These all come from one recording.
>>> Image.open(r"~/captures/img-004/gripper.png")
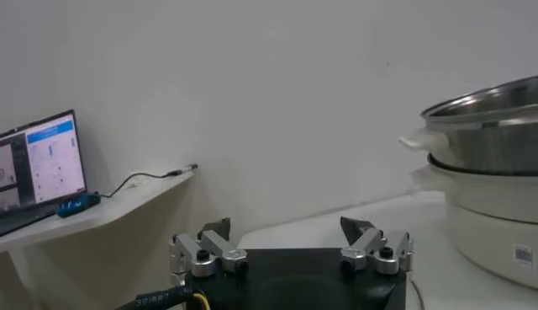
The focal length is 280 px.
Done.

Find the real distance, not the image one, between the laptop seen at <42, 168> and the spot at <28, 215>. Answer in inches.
Approximately 6.3 in

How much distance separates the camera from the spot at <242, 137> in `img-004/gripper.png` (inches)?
Approximately 28.8 in

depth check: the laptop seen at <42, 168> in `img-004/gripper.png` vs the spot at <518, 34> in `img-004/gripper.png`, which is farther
The laptop seen at <42, 168> in `img-004/gripper.png`

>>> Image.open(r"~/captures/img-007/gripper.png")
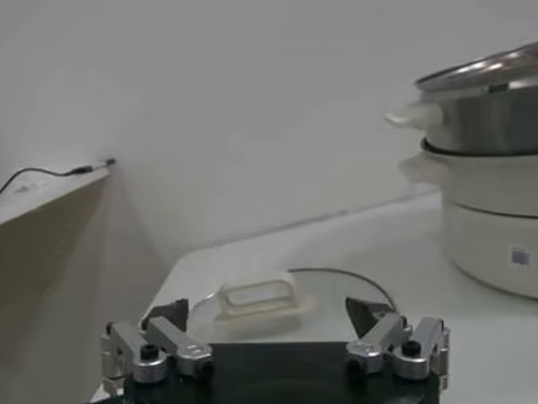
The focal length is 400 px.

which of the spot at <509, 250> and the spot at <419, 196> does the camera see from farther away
The spot at <419, 196>

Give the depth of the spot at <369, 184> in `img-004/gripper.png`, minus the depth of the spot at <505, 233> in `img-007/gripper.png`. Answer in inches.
13.2 in

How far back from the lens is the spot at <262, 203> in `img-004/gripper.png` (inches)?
Approximately 29.7 in

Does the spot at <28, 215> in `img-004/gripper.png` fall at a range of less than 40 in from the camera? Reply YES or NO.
YES

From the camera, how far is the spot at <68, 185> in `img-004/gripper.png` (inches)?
Approximately 29.7 in

